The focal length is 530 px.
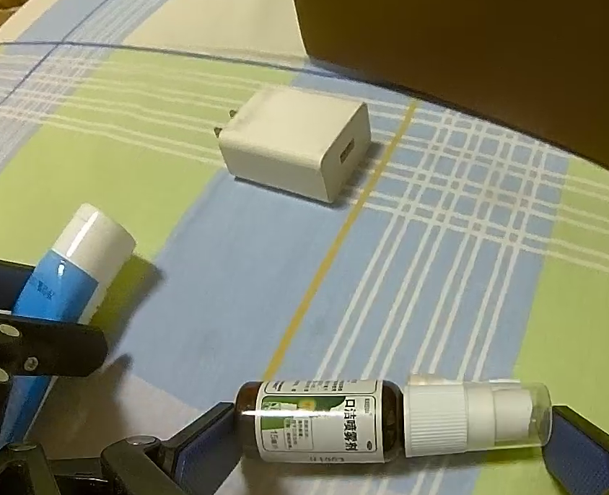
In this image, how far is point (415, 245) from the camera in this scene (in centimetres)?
19.9

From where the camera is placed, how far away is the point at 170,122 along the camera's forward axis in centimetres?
27.4

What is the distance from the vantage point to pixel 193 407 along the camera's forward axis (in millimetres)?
179

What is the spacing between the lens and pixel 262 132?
0.708ft

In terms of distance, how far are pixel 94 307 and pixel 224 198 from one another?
7.4cm

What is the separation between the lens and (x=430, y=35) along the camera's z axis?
212 mm

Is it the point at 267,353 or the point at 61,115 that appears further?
the point at 61,115

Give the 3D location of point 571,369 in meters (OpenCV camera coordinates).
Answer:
(0.086, 0.040, 0.158)

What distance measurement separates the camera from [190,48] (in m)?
0.314

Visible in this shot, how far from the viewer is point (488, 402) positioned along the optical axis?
0.399ft

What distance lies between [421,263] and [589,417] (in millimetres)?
81

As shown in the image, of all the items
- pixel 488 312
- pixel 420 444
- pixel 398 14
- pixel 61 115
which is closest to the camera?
pixel 420 444

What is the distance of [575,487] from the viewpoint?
0.102 m

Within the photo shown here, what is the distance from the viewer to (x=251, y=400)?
13.2cm

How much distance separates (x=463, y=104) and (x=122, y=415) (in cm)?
19.3

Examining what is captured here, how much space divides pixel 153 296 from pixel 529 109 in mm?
172

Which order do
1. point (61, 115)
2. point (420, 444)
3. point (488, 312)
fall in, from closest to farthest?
point (420, 444) < point (488, 312) < point (61, 115)

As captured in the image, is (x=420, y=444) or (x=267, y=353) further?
(x=267, y=353)

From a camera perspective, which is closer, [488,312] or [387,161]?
[488,312]

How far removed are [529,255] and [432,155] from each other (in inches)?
2.49

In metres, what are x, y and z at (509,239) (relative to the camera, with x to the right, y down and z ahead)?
(0.076, -0.004, 0.192)

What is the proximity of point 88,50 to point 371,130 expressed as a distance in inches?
9.16

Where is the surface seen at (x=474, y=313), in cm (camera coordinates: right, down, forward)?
(5.8, 2.2, 17.7)
